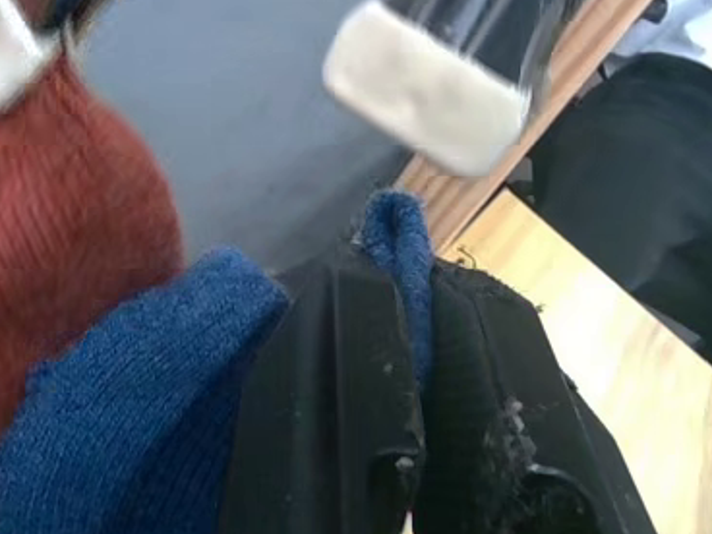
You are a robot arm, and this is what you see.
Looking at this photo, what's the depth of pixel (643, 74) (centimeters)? 93.1
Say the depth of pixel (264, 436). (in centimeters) 6.7
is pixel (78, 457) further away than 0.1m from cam Nope
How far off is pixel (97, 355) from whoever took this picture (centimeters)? 8.7
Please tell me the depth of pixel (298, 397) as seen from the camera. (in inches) 2.6
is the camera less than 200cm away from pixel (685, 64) Yep
